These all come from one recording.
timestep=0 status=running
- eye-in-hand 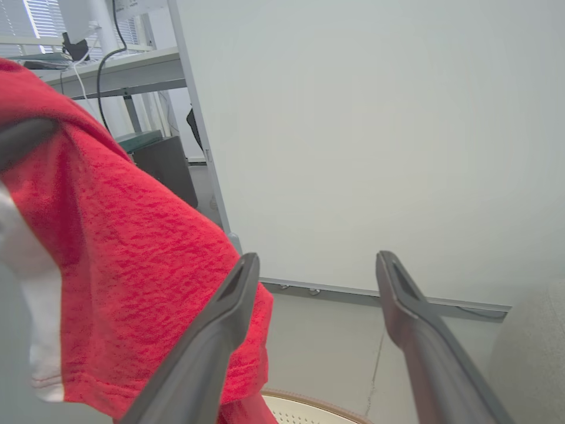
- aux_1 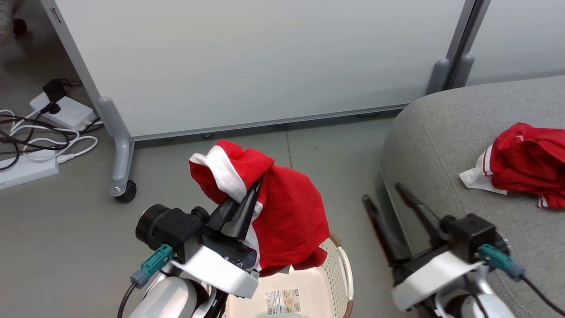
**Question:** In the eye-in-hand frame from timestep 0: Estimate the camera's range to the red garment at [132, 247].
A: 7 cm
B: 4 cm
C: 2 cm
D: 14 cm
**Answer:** D

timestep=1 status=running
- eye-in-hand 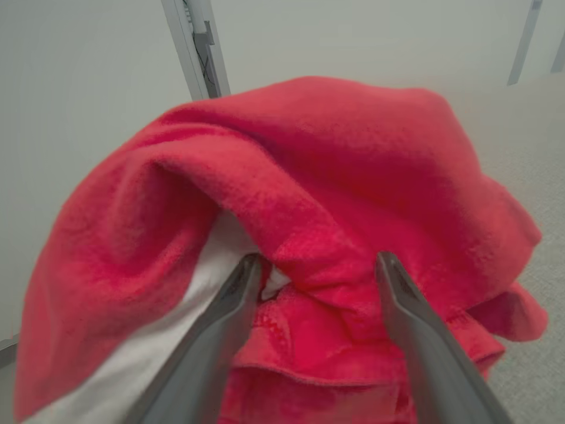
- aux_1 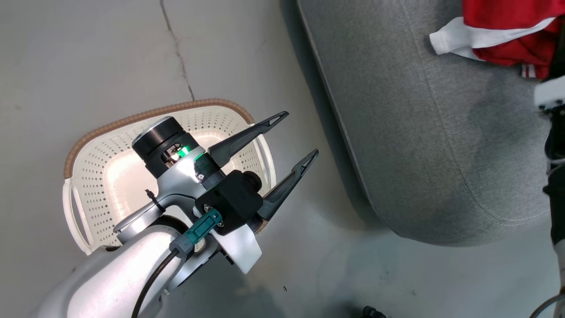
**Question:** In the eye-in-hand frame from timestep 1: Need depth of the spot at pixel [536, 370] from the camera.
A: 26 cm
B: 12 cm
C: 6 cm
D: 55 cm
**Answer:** B

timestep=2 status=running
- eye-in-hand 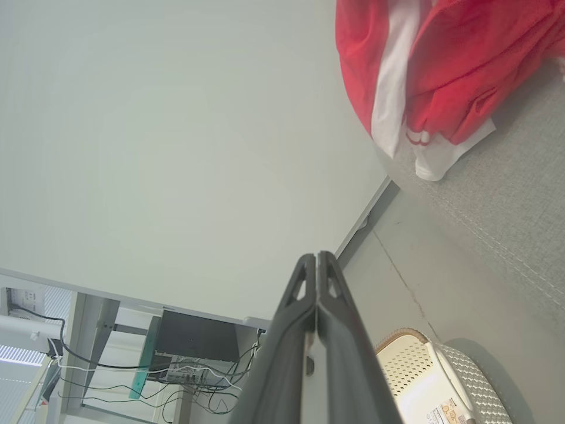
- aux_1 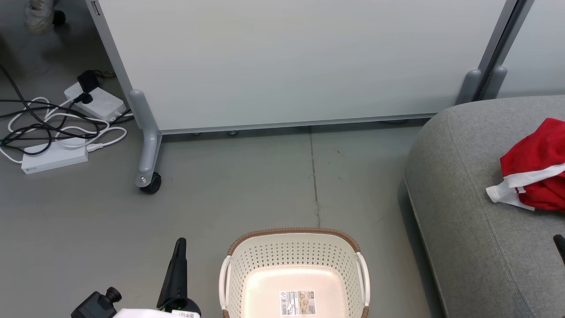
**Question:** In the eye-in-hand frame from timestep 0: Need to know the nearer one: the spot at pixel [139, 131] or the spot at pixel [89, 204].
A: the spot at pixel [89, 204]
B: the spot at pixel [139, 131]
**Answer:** A

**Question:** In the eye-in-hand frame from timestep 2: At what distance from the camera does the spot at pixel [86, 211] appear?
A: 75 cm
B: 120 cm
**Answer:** A

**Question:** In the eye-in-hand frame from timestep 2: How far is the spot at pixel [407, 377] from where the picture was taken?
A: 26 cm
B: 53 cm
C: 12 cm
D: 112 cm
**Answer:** B

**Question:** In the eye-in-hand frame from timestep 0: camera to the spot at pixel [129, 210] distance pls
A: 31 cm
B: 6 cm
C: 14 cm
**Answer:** C

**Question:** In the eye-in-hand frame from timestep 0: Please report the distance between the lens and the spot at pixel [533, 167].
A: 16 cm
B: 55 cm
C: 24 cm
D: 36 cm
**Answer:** B

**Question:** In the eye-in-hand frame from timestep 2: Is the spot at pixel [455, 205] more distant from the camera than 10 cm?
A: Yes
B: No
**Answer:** A

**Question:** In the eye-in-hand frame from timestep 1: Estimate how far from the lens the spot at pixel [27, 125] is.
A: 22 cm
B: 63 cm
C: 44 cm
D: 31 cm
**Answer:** C

